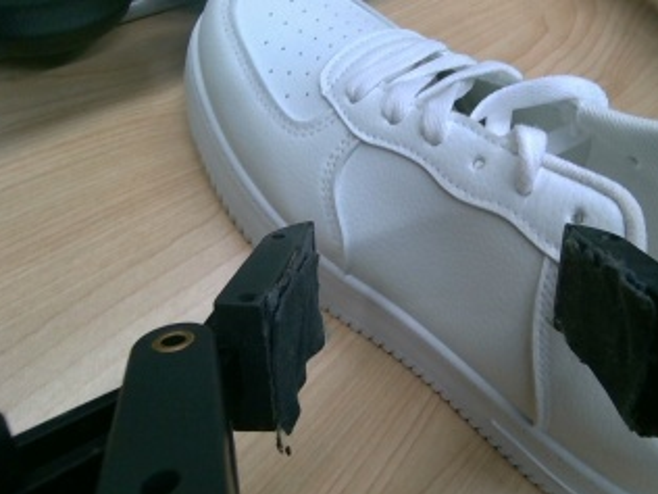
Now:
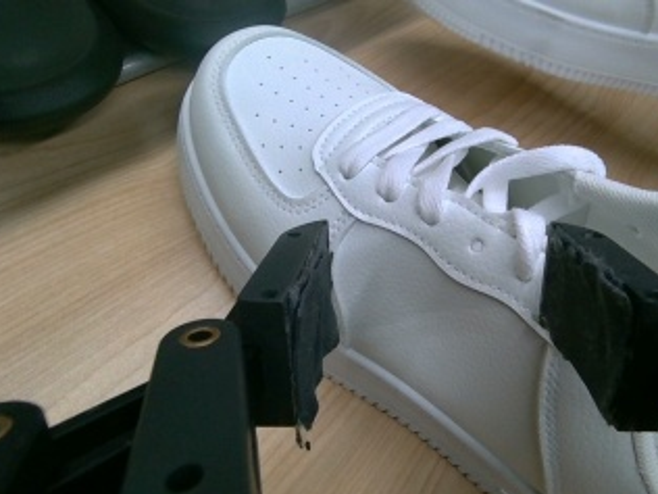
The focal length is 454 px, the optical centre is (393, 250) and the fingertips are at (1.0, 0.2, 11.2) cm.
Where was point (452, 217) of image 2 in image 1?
[455, 137]
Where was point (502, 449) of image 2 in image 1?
[495, 372]
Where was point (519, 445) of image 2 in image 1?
[512, 365]
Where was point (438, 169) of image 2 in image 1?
[442, 95]
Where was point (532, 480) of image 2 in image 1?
[524, 407]
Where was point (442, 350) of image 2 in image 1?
[440, 271]
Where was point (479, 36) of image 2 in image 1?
out of view
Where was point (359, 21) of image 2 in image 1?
out of view
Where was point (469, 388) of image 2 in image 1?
[464, 308]
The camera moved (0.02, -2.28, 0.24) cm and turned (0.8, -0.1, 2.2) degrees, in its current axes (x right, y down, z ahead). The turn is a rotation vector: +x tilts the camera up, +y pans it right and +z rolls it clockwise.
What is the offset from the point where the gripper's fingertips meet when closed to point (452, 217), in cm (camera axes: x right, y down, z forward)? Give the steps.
Same point in image 1: (455, 137)
Lens distortion: small
With the camera's turn undone = (455, 137) rotated by (-0.8, 0.1, -2.2) degrees = (451, 141)
Parallax in y = 141 − 217 = -76 px
Pixels from centre = 141 − 250 = -109 px
Depth = (focal length × move down − pixels from centre × move ahead) / parallax = (454 × (-2.28) − (-109) × 0.24) / (-76) = (-1035.12 − (-26.16)) / (-76) = -1008.96 / (-76) = 13.3 cm
Right of the camera = (x − centre x) × depth / focal length = (452 − 393) × 13.3 / 454 = 1.7 cm
Down from the camera = (y − centre y) × depth / focal length = (217 − 250) × 13.3 / 454 = -1.0 cm
From the fingertips = (right, down, depth) − fingertips = (1.7, -1.0, 13.3) − (1.0, 0.2, 11.2) = (0.7, -1.2, 2.1) cm
Would closing now pinch that exact spot? no
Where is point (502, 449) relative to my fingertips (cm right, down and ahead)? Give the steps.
Same point in image 1: (495, 372)
Lens distortion: small
With the camera's turn undone = (495, 372) rotated by (-0.8, 0.1, -2.2) degrees = (501, 375)
Parallax in y = 375 − 449 = -74 px
Pixels from centre = 375 − 250 = 125 px
Depth = (focal length × move down − pixels from centre × move ahead) / parallax = (454 × (-2.28) − 125 × 0.24) / (-74) = (-1035.12 − 30) / (-74) = -1065.12 / (-74) = 14.4 cm
Right of the camera = (x − centre x) × depth / focal length = (502 − 393) × 14.4 / 454 = 3.5 cm
Down from the camera = (y − centre y) × depth / focal length = (449 − 250) × 14.4 / 454 = 6.3 cm
From the fingertips = (right, down, depth) − fingertips = (3.5, 6.3, 14.4) − (1.0, 0.2, 11.2) = (2.5, 6.1, 3.2) cm
Would closing now pinch that exact spot? no
